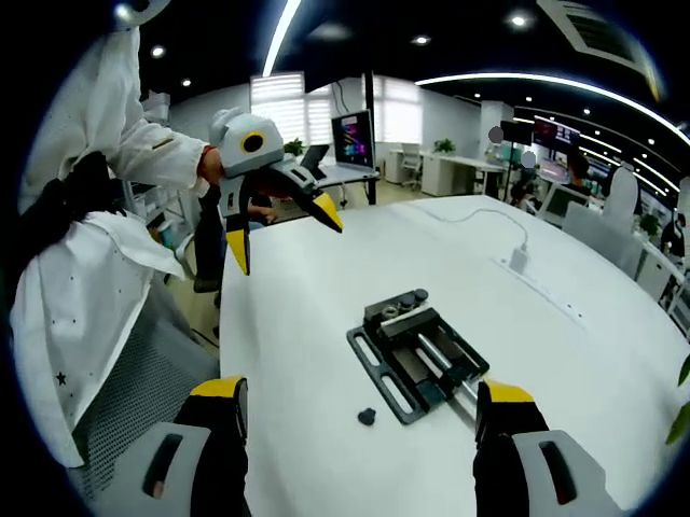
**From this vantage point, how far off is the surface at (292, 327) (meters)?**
Looks like 0.32 meters.

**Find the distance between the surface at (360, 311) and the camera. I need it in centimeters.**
Roughly 35 centimeters from the viewpoint.

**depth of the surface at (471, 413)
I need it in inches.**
8 inches from the camera.

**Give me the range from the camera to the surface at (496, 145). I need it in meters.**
It's roughly 2.98 meters from the lens.

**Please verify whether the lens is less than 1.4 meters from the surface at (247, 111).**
No

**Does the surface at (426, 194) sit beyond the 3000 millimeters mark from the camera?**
Yes

